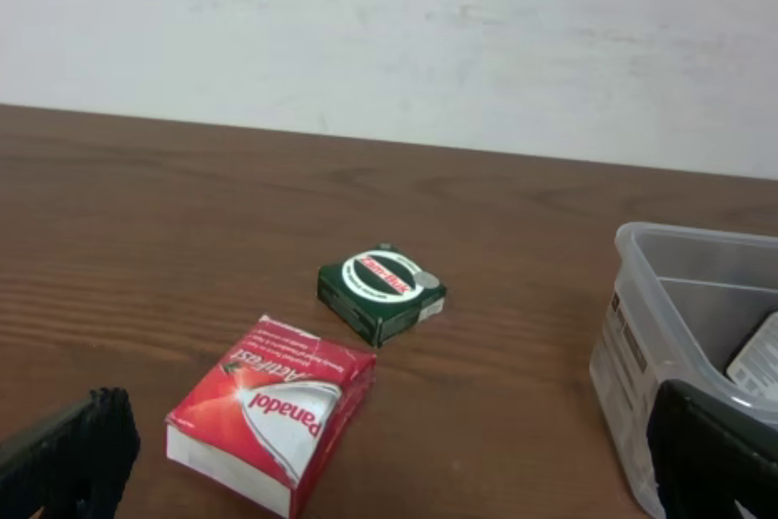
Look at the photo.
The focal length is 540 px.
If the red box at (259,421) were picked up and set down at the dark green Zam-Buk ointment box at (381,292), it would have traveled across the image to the right.
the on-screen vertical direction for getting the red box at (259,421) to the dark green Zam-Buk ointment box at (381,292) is up
